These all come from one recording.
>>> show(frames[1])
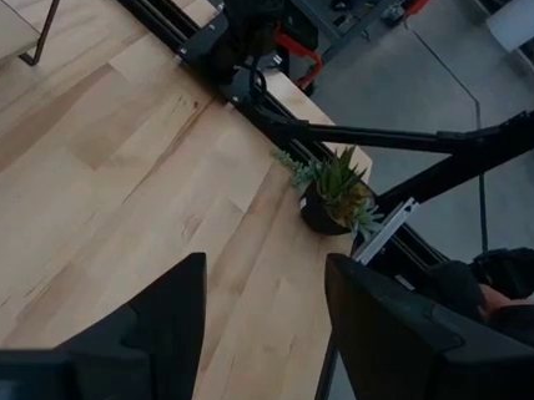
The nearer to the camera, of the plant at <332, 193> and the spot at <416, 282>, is the plant at <332, 193>.
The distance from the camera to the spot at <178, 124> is 56.9 centimetres.
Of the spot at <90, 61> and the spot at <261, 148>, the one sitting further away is the spot at <261, 148>.
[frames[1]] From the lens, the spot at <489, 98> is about 509.5 centimetres away.
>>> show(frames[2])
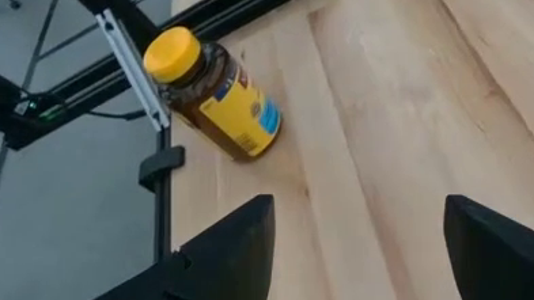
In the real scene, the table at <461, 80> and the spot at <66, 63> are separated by 297.4 centimetres, point to point.
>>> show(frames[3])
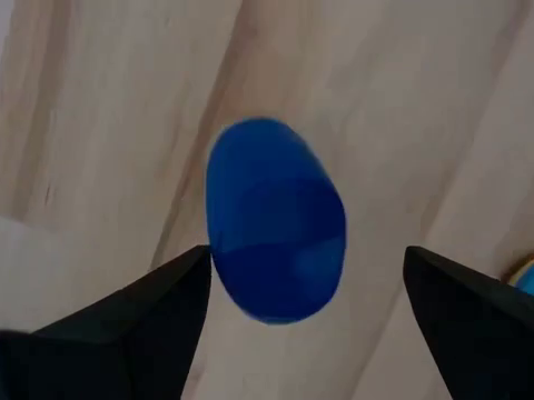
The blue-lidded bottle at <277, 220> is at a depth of 9.9 centimetres.
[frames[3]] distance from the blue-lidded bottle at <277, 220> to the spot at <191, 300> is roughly 3.1 centimetres
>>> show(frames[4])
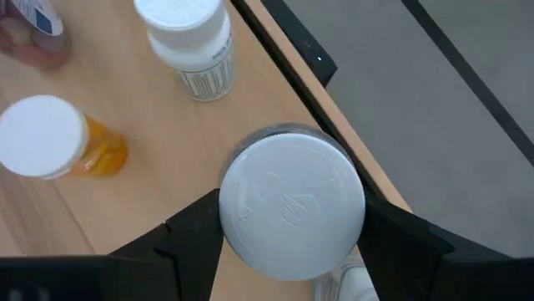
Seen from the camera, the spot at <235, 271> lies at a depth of 20.5 centimetres.
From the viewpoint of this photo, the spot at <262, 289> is 20.4 centimetres away.
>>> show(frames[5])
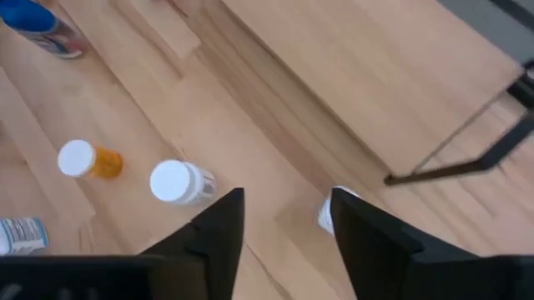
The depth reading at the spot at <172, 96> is 40.3 centimetres.
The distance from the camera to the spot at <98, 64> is 42.8 centimetres.
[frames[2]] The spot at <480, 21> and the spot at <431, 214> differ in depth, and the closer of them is the spot at <431, 214>.
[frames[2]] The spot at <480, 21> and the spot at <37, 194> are 228.1 centimetres apart.
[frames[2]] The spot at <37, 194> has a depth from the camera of 224.6 centimetres.
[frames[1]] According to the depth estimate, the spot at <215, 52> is 61.6 centimetres from the camera.
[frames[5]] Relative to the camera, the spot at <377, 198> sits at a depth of 34.4 centimetres.
